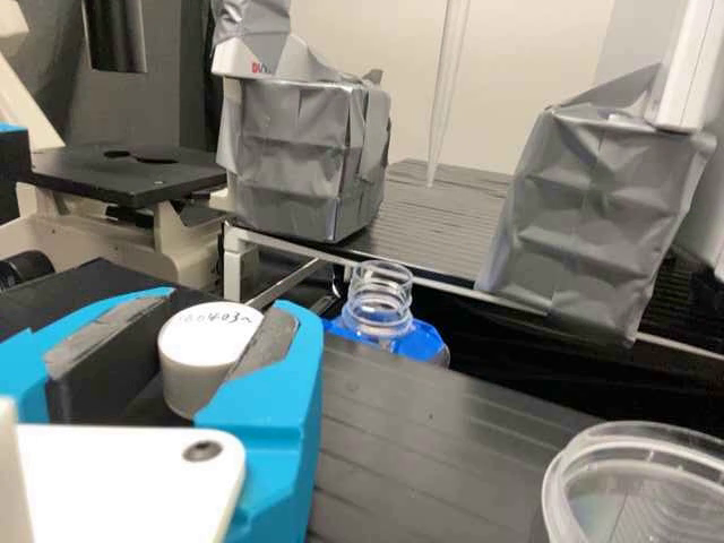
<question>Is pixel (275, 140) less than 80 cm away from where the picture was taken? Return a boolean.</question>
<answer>true</answer>
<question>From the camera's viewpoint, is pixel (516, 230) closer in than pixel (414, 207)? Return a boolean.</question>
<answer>true</answer>
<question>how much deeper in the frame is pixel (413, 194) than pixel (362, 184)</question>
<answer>19.9 cm</answer>
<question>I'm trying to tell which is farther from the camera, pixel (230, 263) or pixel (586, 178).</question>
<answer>pixel (230, 263)</answer>
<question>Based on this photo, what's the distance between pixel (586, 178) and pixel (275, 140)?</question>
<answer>21.0 cm</answer>
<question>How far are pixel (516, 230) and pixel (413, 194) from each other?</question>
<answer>30.1 cm</answer>
